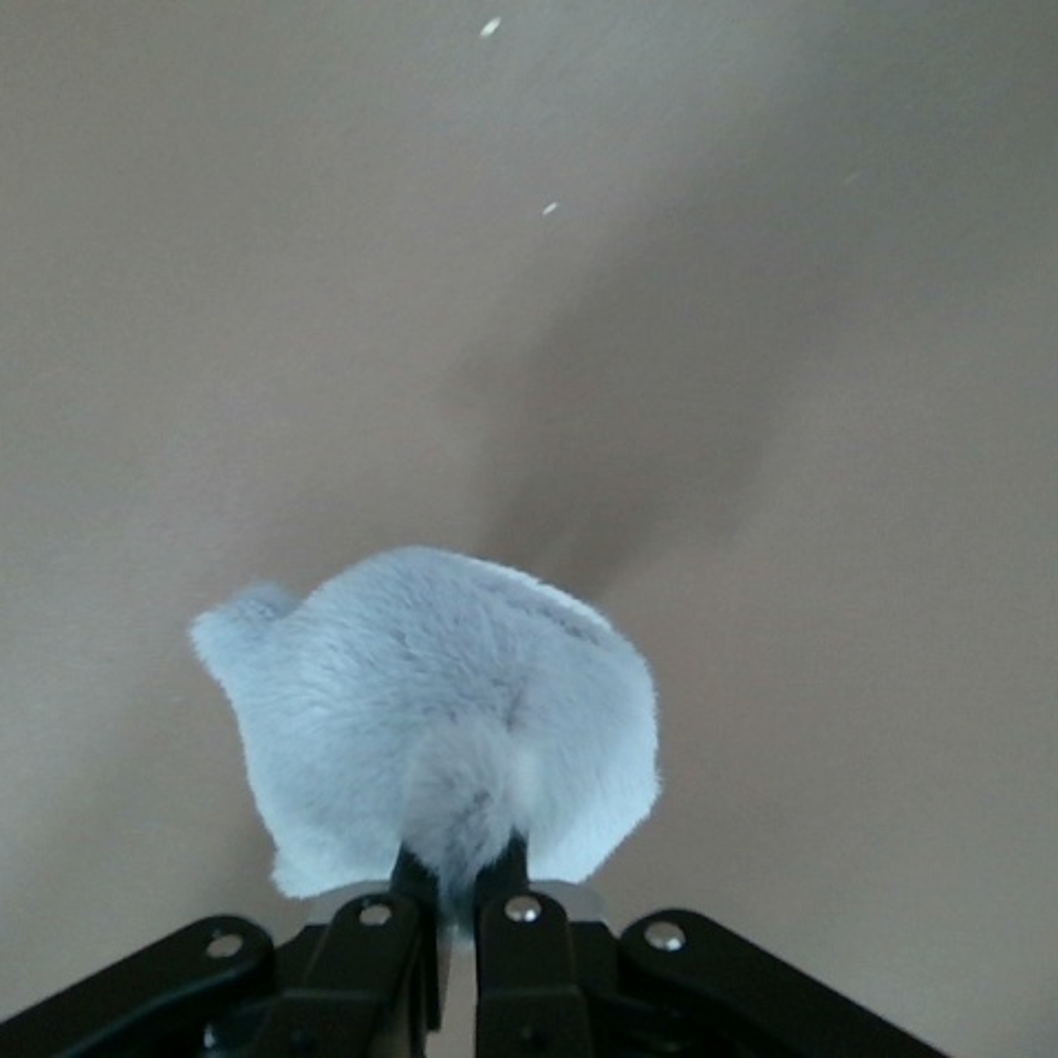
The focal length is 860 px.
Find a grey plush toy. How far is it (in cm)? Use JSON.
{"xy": [444, 706], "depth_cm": 16.8}
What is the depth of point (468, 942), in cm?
13.7
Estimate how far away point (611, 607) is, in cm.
32.8
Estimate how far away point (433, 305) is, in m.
0.29
